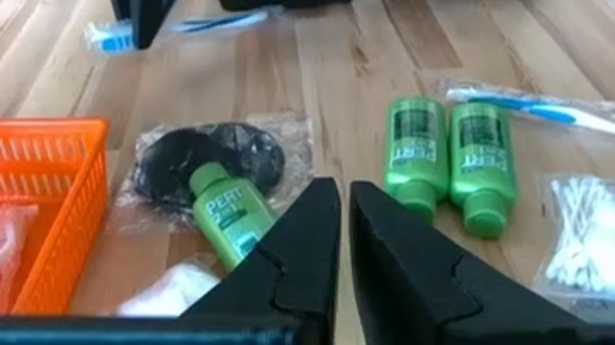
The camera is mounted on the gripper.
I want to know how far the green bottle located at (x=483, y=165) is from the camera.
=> 32.3 centimeters
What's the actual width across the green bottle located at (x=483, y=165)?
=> 3.6 centimeters
